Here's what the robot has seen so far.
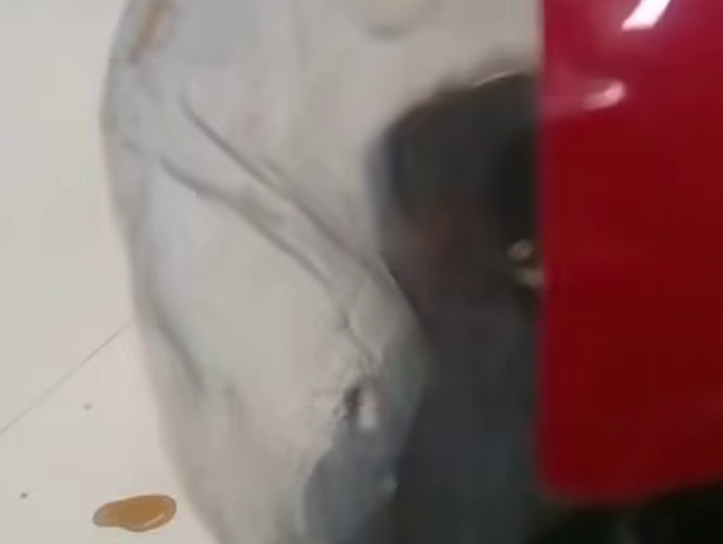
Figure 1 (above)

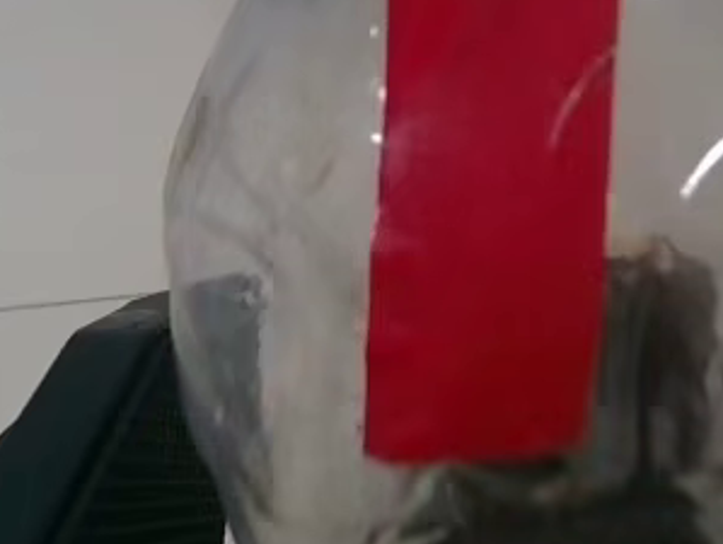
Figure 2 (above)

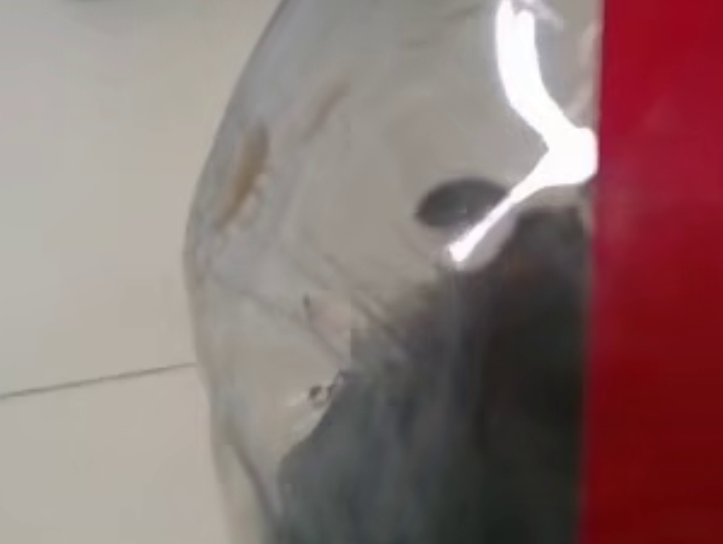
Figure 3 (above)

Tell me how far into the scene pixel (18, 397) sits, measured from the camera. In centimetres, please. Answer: 23.6 cm
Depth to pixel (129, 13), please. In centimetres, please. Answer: 41.6 cm
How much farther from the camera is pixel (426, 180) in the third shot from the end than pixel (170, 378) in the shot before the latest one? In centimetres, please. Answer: 10.5 cm
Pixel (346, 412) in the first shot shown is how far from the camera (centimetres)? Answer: 17.6 cm
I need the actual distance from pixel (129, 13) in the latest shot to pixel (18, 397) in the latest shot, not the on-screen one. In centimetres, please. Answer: 22.8 cm
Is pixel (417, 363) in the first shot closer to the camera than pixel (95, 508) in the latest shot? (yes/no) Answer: yes
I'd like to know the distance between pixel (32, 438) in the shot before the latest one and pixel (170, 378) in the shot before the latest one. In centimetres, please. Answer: 1.2 cm
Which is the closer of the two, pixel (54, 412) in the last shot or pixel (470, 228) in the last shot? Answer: pixel (470, 228) in the last shot
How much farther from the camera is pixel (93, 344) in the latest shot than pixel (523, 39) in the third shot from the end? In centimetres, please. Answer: 6.7 cm
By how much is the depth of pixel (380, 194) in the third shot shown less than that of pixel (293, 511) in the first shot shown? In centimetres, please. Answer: 2.6 cm
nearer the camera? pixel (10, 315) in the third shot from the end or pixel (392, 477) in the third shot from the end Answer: pixel (392, 477) in the third shot from the end
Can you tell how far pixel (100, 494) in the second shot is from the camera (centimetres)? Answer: 6.9 cm
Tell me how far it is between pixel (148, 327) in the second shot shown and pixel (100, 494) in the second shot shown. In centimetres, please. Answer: 1.6 cm
